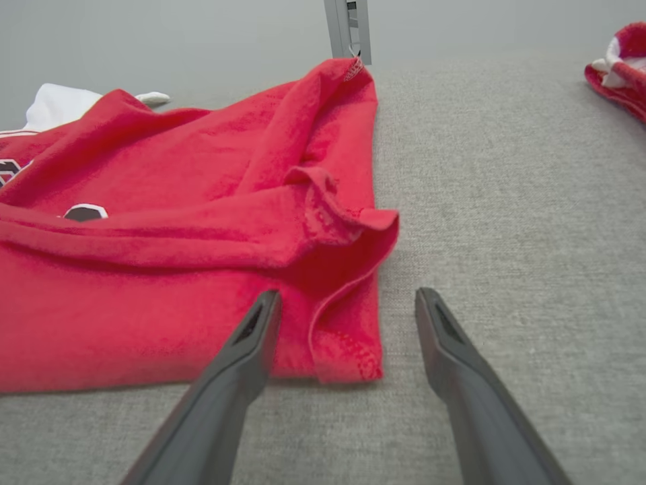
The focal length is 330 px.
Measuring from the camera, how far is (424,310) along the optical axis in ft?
0.307

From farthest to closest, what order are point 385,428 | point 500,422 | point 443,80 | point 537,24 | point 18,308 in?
point 537,24 → point 443,80 → point 18,308 → point 385,428 → point 500,422

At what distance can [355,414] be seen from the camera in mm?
94

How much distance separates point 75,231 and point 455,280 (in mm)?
154

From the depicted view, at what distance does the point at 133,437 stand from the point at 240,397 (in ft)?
0.186

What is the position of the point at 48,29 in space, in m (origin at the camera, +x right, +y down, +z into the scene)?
(-0.508, -0.394, 0.647)

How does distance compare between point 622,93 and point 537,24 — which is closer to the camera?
point 622,93

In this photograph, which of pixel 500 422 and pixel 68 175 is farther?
pixel 68 175

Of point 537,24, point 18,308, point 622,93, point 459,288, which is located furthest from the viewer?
point 537,24

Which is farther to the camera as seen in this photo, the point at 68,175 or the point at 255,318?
the point at 68,175

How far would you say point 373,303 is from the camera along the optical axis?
112 mm

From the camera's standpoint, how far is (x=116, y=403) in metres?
0.111

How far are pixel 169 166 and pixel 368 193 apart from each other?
0.124m

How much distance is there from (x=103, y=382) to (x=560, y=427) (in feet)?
0.479

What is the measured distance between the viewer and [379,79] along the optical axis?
0.916 feet

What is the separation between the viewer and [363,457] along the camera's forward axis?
0.284ft

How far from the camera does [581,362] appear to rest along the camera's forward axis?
0.091 m

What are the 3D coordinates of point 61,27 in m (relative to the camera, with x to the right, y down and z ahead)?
(-0.480, -0.394, 0.642)

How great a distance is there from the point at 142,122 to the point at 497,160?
0.705 feet

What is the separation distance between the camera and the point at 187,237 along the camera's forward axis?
13.2cm

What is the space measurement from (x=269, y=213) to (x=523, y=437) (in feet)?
0.333

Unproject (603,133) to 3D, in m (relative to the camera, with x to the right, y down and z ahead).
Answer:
(0.148, -0.058, 0.168)

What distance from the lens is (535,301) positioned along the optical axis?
0.349 feet
